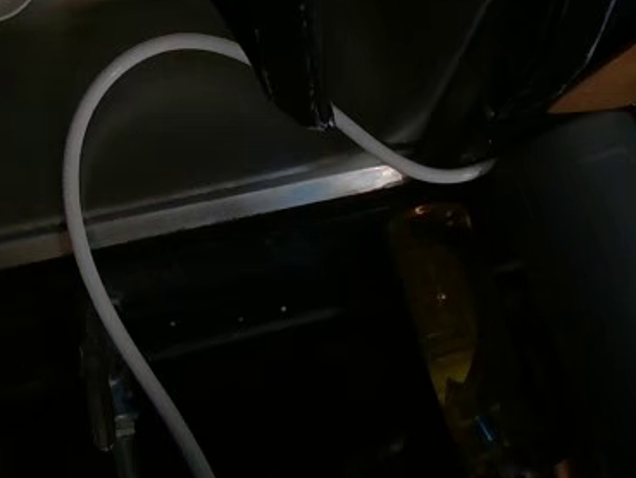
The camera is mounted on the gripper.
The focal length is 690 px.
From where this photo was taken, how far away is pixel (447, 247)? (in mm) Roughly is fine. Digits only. 565
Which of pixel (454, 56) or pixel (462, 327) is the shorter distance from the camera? pixel (454, 56)
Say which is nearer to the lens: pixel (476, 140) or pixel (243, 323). pixel (476, 140)
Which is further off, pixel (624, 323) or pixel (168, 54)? pixel (168, 54)
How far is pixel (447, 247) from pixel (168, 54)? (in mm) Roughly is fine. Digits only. 271
